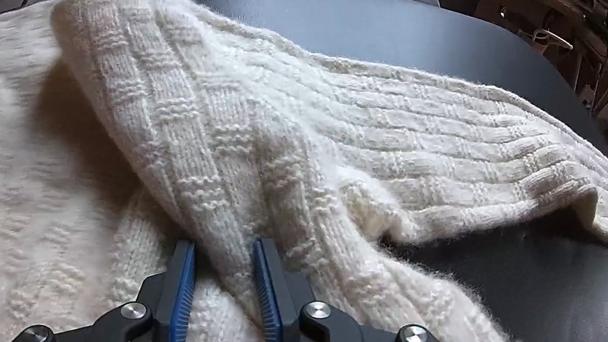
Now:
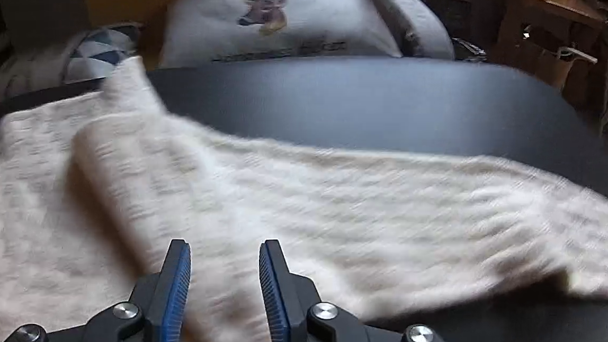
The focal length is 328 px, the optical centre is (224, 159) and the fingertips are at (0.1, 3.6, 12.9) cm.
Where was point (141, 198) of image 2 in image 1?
[132, 76]
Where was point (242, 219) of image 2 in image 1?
[265, 104]
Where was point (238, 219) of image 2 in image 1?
[260, 103]
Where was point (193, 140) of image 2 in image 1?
[192, 14]
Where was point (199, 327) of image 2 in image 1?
[210, 237]
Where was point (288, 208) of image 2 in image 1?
[314, 104]
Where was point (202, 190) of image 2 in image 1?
[210, 66]
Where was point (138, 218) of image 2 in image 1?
[129, 101]
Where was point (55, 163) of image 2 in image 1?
[43, 57]
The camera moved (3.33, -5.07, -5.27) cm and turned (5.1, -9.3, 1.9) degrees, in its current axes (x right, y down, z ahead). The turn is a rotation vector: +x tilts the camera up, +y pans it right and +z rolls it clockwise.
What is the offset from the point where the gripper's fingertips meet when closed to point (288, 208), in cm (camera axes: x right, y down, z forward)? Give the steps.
Same point in image 1: (314, 104)
Lens distortion: small
Without the rotation = (314, 104) rotated by (-5.1, 9.3, -1.9) degrees = (371, 127)
Disparity in x = 371 - 288 = 83 px
Pixels from centre = 371 - 224 = 147 px
Depth = (focal length * move right - pixels from centre * move ahead) / disparity = (328 * 3.33 - 147 * (-5.27)) / 83 = (1092.24 - (-774.69)) / 83 = 1866.93 / 83 = 22.5 cm
Right of the camera = (x - centre x) * depth / focal length = (288 - 224) * 22.5 / 328 = 4.4 cm
Down from the camera = (y - centre y) * depth / focal length = (208 - 159) * 22.5 / 328 = 3.4 cm
From the fingertips = (right, down, depth) - fingertips = (4.4, 3.4, 22.5) - (0.1, 3.6, 12.9) = (4.3, -0.2, 9.6) cm
Between the fingers? no
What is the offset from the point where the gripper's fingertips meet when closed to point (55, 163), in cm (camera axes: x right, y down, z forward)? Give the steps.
Same point in image 1: (43, 57)
Lens distortion: too large to triangulate
Estimated depth: about 31.3 cm
Right of the camera: about -17.8 cm
Down from the camera: about 0.5 cm
From the fingertips = (right, down, depth) - fingertips = (-17.8, 0.5, 31.3) - (0.1, 3.6, 12.9) = (-17.9, -3.1, 18.4) cm
Between the fingers? no
